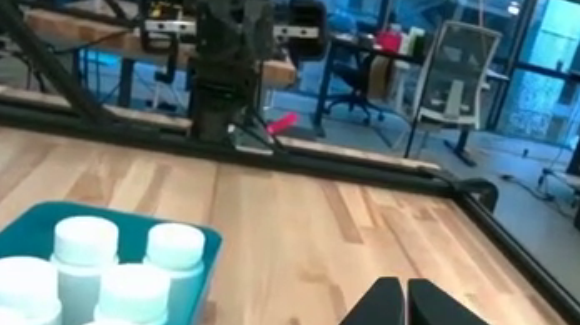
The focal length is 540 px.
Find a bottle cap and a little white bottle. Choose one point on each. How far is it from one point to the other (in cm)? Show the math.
Bottle cap: at (87, 234), depth ≈ 32.4 cm
Little white bottle: at (175, 240), depth ≈ 35.0 cm
Difference across the image ≈ 4.5 cm
Depth difference = 35.0 - 32.4 = 2.6 cm
Total distance = √(difference across the image² + depth difference²) = √(4.5² + 2.6²) = 5.2 cm
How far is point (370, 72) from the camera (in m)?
4.55
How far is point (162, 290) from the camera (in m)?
0.29
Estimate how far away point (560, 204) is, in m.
4.28
